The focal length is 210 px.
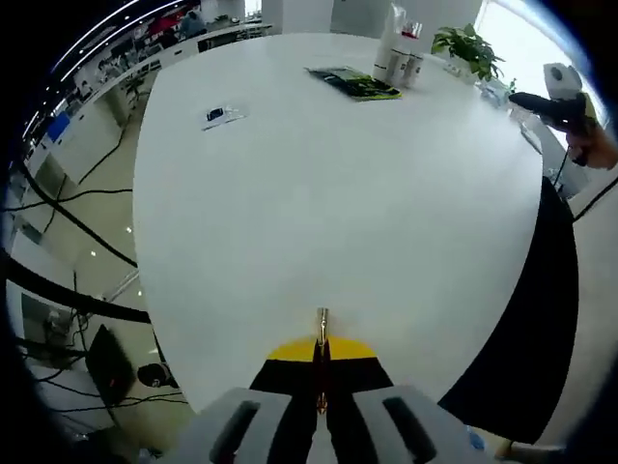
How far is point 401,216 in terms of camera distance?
6.28 inches

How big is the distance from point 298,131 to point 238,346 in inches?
7.86

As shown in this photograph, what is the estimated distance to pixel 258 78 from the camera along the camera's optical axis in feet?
0.823

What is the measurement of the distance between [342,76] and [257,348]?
393 millimetres

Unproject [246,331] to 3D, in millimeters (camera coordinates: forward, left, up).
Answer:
(114, 44, -54)

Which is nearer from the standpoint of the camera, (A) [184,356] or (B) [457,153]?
(A) [184,356]

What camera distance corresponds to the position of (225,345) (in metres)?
0.107

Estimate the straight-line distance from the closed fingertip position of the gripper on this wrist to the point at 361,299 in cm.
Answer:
3.5

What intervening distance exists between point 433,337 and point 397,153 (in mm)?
181

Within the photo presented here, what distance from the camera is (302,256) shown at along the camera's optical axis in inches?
5.40

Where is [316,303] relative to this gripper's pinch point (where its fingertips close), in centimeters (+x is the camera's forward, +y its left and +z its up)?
(0.2, -0.1, 1.4)

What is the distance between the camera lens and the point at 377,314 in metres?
0.126

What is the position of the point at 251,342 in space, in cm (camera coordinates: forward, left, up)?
(11.1, 4.1, -6.0)

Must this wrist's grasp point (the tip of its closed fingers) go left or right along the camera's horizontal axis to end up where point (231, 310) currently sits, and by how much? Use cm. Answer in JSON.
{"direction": "left", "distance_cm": 5.3}

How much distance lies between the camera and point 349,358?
0.079 meters

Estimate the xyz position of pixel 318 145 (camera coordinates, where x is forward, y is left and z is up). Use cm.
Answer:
(18.3, 0.0, 9.7)

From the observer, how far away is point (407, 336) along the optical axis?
0.122 metres

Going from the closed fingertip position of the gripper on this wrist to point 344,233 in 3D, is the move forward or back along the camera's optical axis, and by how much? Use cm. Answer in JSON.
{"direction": "forward", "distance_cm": 2.3}

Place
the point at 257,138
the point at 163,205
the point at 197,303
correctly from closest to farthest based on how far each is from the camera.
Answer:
1. the point at 197,303
2. the point at 163,205
3. the point at 257,138

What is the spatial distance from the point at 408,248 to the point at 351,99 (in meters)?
0.229

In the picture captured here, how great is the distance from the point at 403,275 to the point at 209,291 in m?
0.136

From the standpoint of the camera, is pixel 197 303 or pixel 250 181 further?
pixel 250 181

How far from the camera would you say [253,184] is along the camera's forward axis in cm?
15.7

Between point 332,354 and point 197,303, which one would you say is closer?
point 332,354

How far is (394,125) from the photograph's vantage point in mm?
217

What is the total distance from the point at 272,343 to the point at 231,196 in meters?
0.114

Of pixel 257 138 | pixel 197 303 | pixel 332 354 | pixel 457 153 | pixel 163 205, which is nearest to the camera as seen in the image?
pixel 332 354
